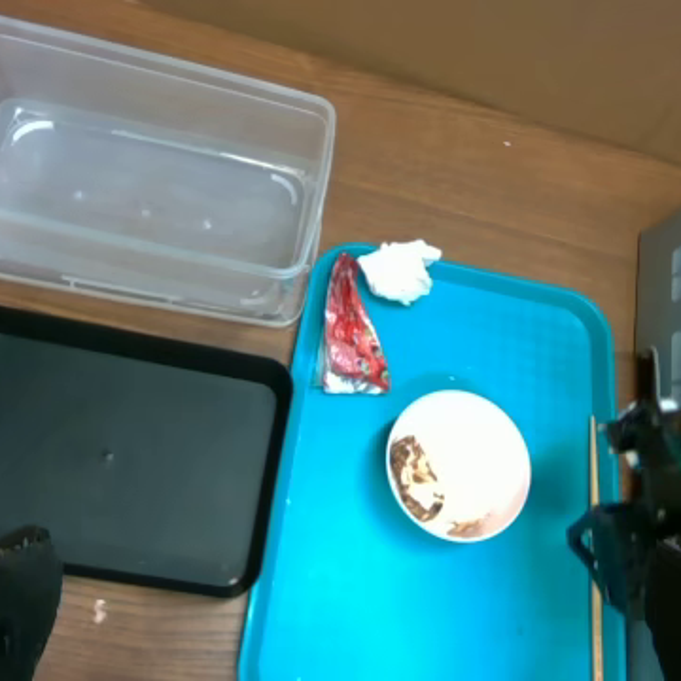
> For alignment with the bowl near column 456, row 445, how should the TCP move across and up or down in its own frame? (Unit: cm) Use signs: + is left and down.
-8.6, 23.7
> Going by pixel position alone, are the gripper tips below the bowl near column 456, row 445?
yes
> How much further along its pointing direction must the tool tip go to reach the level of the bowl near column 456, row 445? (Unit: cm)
36.1
